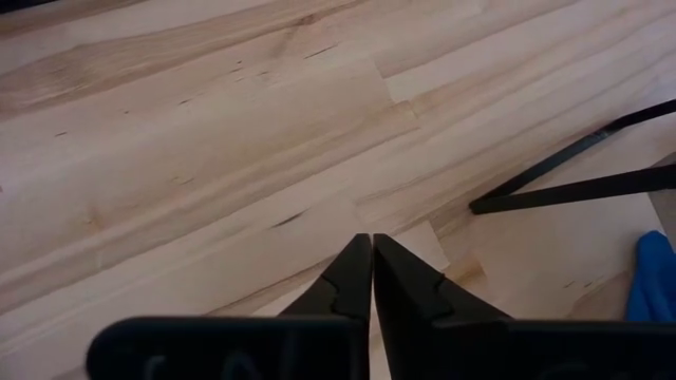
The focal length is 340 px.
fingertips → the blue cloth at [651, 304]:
350 mm.
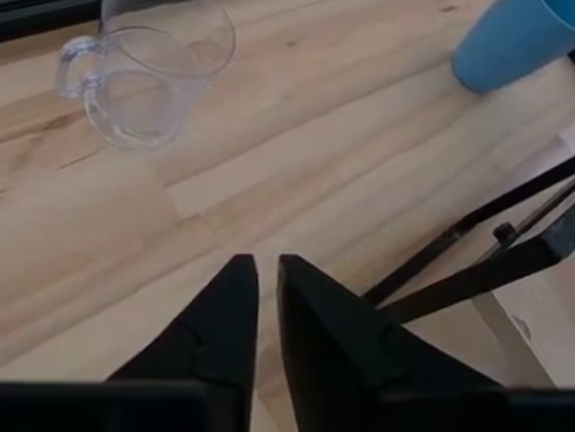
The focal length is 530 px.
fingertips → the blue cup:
419 mm.
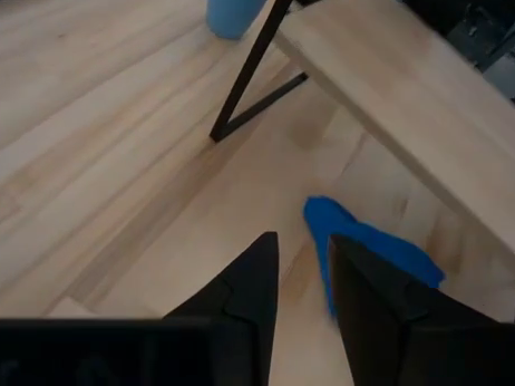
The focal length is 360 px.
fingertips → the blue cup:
392 mm.
